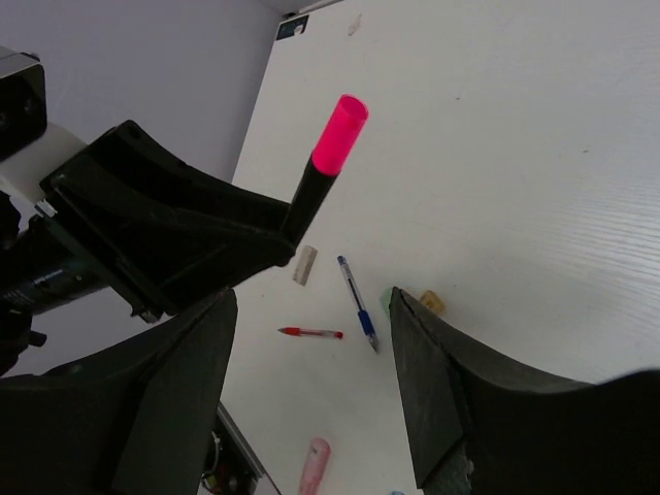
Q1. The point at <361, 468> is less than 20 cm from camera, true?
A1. No

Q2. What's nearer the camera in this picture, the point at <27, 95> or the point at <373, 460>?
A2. The point at <27, 95>

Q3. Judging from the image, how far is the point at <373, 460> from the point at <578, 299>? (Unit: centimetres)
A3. Approx. 26.2 cm

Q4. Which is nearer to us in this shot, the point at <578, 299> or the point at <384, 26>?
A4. The point at <578, 299>

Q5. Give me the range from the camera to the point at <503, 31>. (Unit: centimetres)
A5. Approx. 40.1 cm

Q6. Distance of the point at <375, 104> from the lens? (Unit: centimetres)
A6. Approx. 53.3 cm

